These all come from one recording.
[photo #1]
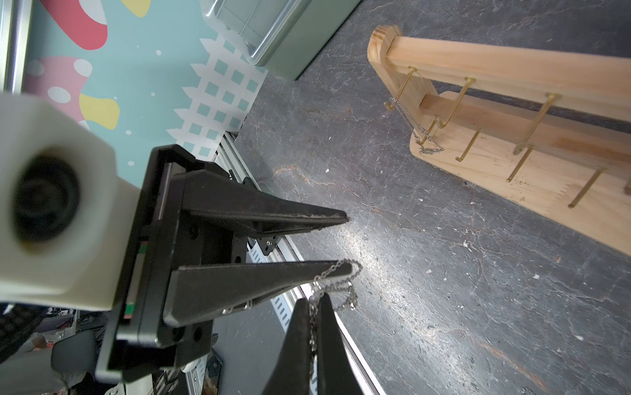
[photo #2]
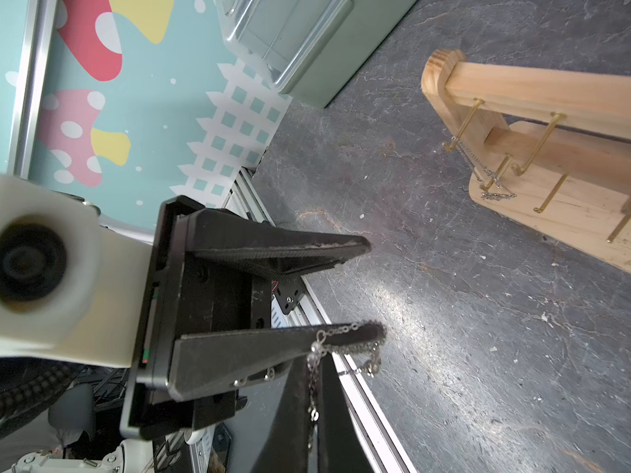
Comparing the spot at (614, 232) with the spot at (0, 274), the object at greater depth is the spot at (614, 232).
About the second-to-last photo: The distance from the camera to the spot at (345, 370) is 6.3cm.
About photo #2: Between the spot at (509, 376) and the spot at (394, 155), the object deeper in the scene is the spot at (394, 155).
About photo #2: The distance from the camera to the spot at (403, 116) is 39.4cm.
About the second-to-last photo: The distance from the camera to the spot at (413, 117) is 24.3cm.
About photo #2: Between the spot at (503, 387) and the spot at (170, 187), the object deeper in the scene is the spot at (170, 187).
